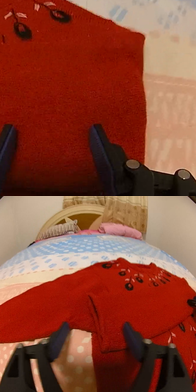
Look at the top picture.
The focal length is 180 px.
distance camera the surface at [162, 155]
[mm] 147 mm
Does the chest seen at [20, 108] appear closer to the camera than the surface at [182, 53] in this picture? Yes
Work out how far the surface at [123, 37] is from the camera's viewpoint. [mm] 186 mm
How far is the surface at [70, 162] from me, looking through this camera (mm)? 113 mm
How much is the distance from the surface at [162, 155] to the chest seen at [20, 108] (mm)? 123 mm
